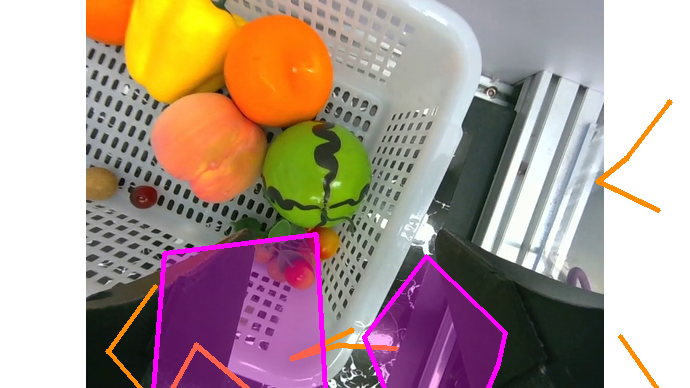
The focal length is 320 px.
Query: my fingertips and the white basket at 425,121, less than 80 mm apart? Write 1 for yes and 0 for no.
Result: 0
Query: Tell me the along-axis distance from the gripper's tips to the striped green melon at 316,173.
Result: 64 mm
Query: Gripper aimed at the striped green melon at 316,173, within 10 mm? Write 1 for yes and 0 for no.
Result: 0
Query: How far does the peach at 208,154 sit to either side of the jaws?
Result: Left 92 mm
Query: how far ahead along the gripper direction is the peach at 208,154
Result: 77 mm
